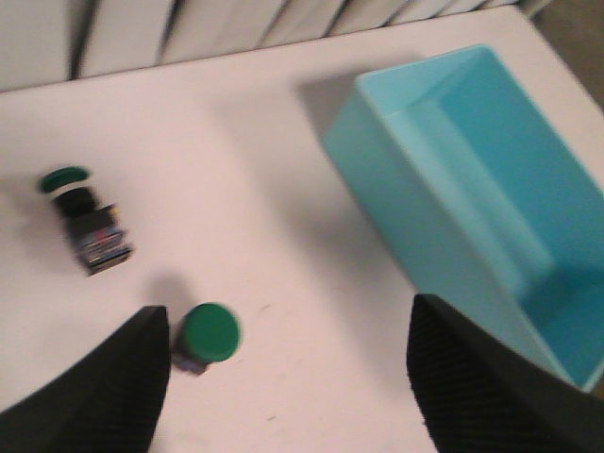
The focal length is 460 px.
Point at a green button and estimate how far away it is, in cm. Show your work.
Pixel: (210, 329)
Opposite edges: (204, 303), (215, 361)
Size in the image = sqrt((215 - 204)**2 + (361 - 303)**2) = 59 px
True size ~ 3.6 cm
Distance = focal length * true size / size in the image = 460 * 3.6 / 59 = 28.1 cm
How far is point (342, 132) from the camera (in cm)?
45.9
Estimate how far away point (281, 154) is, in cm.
46.7
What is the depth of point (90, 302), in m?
0.34
